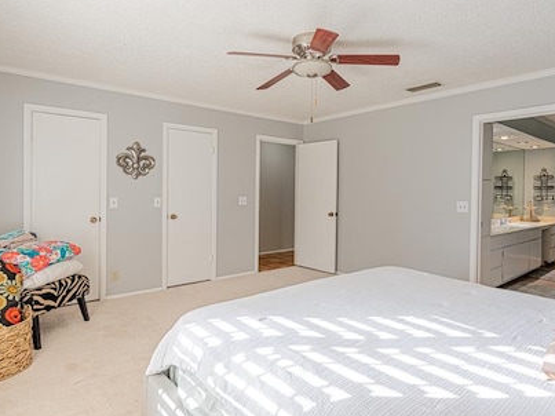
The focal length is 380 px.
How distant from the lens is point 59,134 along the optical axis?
3.90 metres

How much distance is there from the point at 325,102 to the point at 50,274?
11.1 ft

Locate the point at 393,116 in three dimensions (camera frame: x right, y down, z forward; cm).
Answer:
(144, -114, 463)

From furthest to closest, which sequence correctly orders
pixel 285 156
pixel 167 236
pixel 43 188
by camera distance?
pixel 285 156, pixel 167 236, pixel 43 188

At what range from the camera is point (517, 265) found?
191 inches

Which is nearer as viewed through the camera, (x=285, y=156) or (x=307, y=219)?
(x=307, y=219)

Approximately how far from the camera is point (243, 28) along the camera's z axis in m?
2.56

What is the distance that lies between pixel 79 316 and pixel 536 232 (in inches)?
236

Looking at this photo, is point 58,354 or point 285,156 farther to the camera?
point 285,156

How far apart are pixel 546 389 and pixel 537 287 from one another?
4.37 metres

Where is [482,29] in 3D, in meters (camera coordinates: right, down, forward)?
(1.41, -1.22, 2.50)

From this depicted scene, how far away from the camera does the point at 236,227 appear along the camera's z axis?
5.29 meters

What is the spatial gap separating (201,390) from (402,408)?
83cm

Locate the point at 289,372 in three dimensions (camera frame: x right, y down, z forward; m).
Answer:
(0.05, 0.56, 1.32)

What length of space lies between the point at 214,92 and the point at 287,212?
3791 mm

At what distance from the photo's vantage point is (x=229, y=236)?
17.1 ft

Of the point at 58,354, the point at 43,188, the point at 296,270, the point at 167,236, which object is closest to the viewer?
the point at 58,354

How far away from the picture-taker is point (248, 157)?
5.31 m

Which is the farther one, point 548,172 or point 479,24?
point 548,172

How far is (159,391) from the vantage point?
70.9 inches

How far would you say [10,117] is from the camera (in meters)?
3.64

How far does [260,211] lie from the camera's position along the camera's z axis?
7297 millimetres

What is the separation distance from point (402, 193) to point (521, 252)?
195 centimetres
